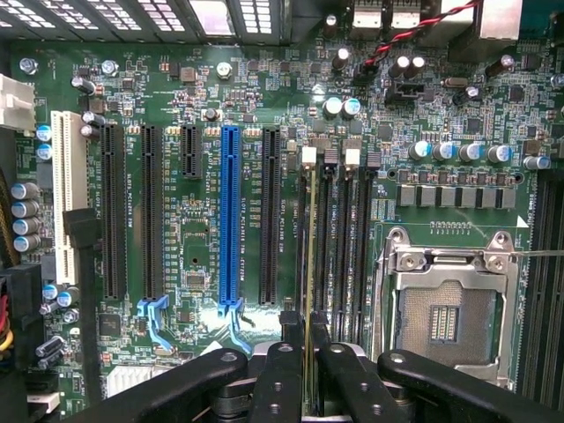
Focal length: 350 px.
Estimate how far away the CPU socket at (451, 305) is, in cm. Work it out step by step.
Real span ~ 7.7 cm
Opposite edges: (375, 302), (515, 309)
Span in the image = sqrt((515 - 375)**2 + (309 - 302)**2) = 140 px
Distance from the camera = focal length * real span / span in the image = 350 * 7.7 / 140 = 19.2 cm
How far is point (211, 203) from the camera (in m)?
0.185
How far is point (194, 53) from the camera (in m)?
0.178
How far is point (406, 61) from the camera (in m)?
0.165
